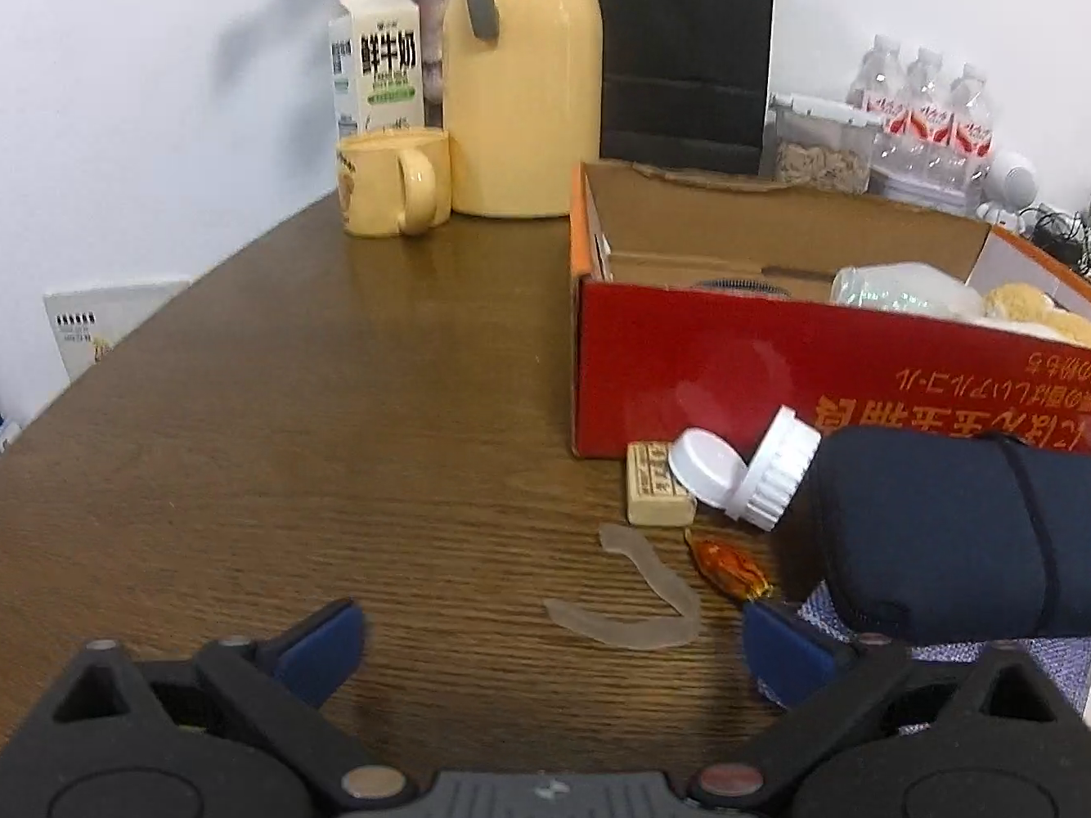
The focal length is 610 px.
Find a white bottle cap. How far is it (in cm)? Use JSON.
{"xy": [787, 447], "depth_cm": 17.9}
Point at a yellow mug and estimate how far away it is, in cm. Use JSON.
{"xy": [392, 174], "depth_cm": 42.5}
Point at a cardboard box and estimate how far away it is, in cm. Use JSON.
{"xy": [670, 355], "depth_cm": 20.1}
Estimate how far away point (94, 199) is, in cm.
75.5
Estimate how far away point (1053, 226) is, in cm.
56.2
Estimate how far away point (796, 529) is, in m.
0.202
